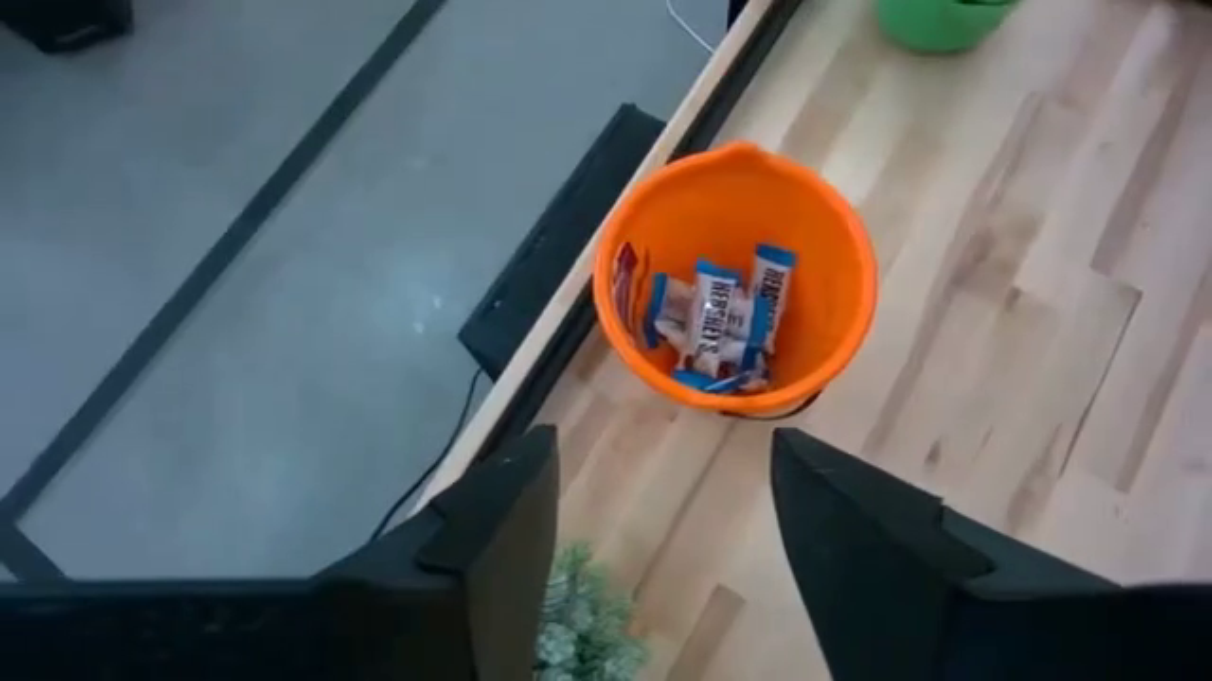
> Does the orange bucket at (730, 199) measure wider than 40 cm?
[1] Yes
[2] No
[2]
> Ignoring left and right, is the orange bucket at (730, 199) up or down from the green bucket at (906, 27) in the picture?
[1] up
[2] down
[2]
